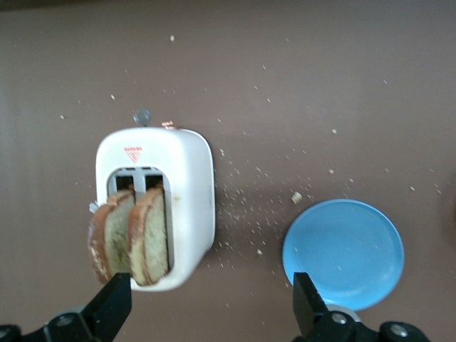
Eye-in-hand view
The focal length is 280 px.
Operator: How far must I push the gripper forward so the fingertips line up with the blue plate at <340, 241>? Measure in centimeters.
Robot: 31.3 cm
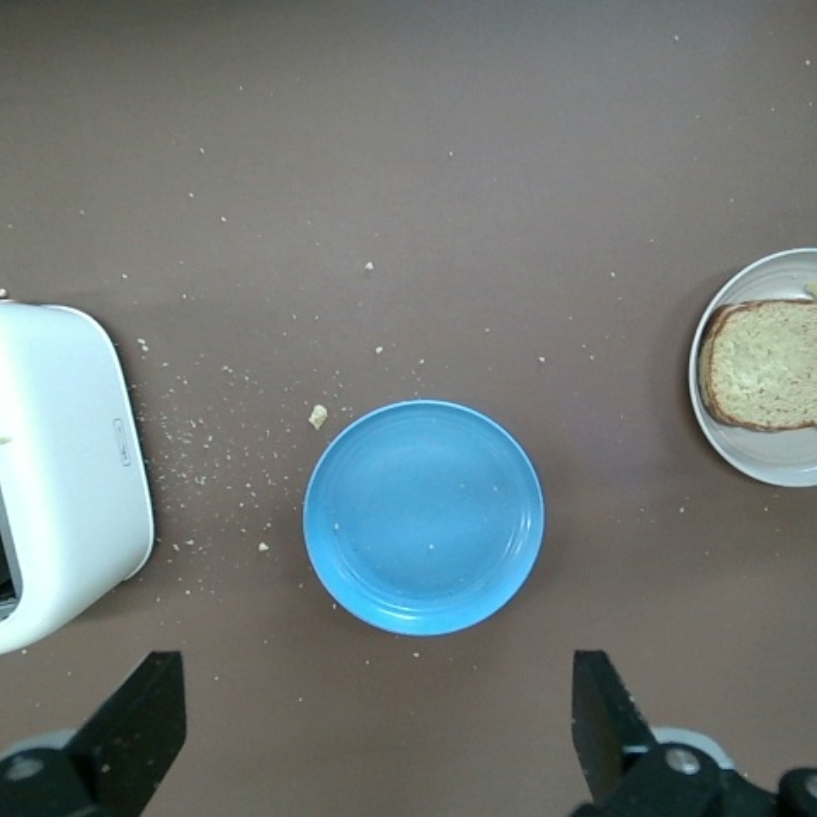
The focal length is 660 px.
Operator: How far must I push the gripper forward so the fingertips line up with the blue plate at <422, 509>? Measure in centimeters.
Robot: 39.2 cm
